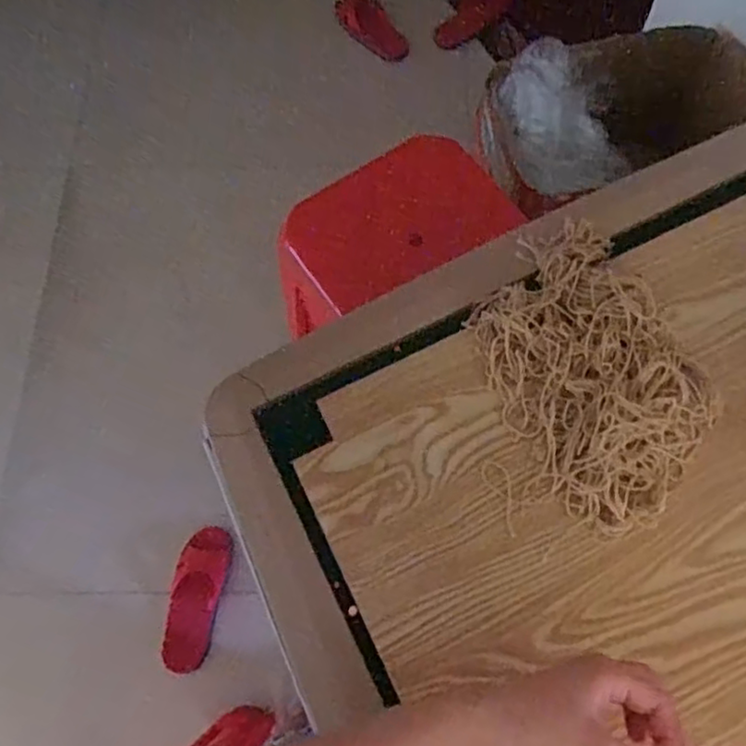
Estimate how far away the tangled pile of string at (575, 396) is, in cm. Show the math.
Edges: (521, 242), (673, 489)
Physical span ≈ 25.9 cm
Span in the image = sqrt((673 - 521)^2 + (489 - 242)^2) = 290 px
Focal length ≈ 660 px
Depth = focal length * physical span / span in the image = 660 * 25.9 / 290 = 58.9 cm
